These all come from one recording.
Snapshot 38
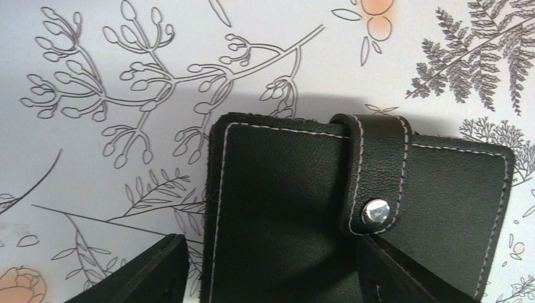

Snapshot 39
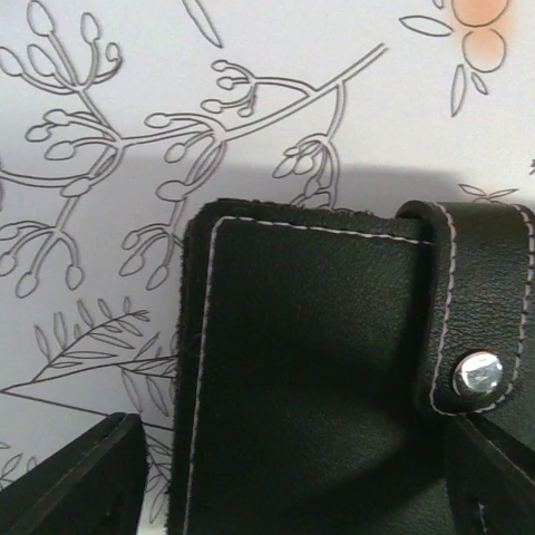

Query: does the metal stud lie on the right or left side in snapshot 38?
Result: Right.
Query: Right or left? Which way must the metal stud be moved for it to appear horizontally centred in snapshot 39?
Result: Left.
